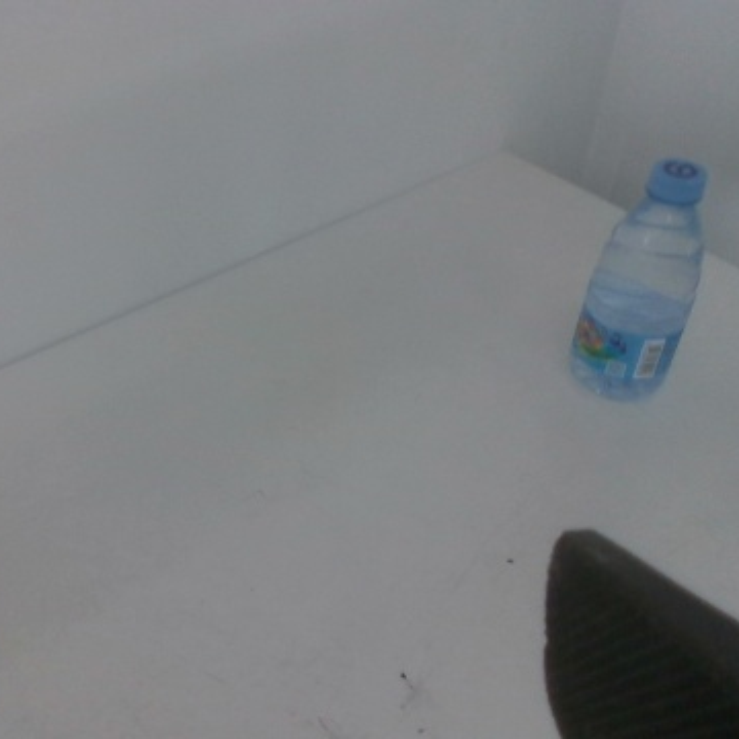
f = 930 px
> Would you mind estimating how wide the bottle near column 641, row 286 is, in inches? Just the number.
2.5
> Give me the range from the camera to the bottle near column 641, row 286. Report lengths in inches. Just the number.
22.5
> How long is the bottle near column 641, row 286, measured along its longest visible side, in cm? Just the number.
15.8
